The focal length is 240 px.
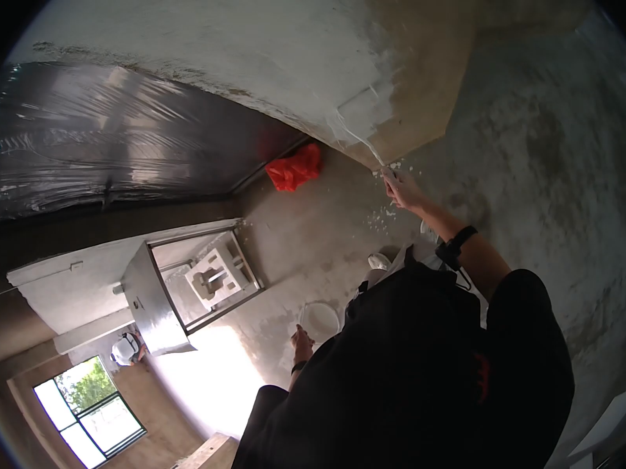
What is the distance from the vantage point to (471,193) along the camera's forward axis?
117.6 centimetres

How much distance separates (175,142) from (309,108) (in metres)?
0.749

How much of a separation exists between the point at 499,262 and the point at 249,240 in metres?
1.765

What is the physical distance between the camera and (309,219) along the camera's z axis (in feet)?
5.405

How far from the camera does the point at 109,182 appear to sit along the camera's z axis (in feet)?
2.669

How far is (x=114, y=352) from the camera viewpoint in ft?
9.869

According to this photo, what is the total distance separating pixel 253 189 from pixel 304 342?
1.351m

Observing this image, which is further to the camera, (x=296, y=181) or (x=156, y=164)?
(x=296, y=181)

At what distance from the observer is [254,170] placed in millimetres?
1598

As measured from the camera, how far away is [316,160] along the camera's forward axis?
4.842 ft

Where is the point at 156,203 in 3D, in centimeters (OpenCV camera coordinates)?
(-89.6, -18.7, 115.7)

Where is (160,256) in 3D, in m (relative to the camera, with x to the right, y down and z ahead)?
(-1.195, 0.155, 1.611)

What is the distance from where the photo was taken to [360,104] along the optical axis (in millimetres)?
523

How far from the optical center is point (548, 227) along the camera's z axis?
0.992m

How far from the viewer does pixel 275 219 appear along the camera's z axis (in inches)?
69.63

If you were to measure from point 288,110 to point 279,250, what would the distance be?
1406mm

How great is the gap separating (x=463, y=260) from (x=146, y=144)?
3.653ft

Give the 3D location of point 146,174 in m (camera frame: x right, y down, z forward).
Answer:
(-0.826, -0.308, 0.958)

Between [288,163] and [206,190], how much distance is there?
0.579 meters
